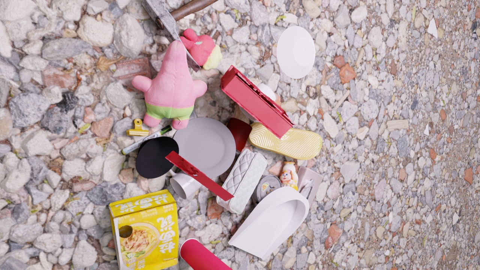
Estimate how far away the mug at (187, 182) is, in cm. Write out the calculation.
Opposite edges: (169, 170), (197, 190)
Real size ~ 9.7 cm
Size in pixels = sqrt((197 - 169)**2 + (190 - 170)**2) = 34 px
Focal length ~ 340 px
Depth = focal length * real size / size in pixels = 340 * 9.7 / 34 = 97.0 cm
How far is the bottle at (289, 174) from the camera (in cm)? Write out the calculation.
Opposite edges: (285, 161), (297, 190)
Real size ~ 10.7 cm
Size in pixels = sqrt((297 - 285)**2 + (190 - 161)**2) = 31 px
Depth = focal length * real size / size in pixels = 340 * 10.7 / 31 = 117.4 cm
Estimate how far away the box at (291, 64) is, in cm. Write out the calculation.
Opposite edges: (309, 33), (244, 109)
Real size ~ 28.3 cm
Size in pixels = sqrt((309 - 244)**2 + (109 - 33)**2) = 100 px
Depth = focal length * real size / size in pixels = 340 * 28.3 / 100 = 96.2 cm
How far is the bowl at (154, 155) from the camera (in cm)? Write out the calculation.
Opposite edges: (137, 152), (178, 152)
Real size ~ 10.6 cm
Size in pixels = 178 - 137 = 41 px
Depth = focal length * real size / size in pixels = 340 * 10.6 / 41 = 87.9 cm
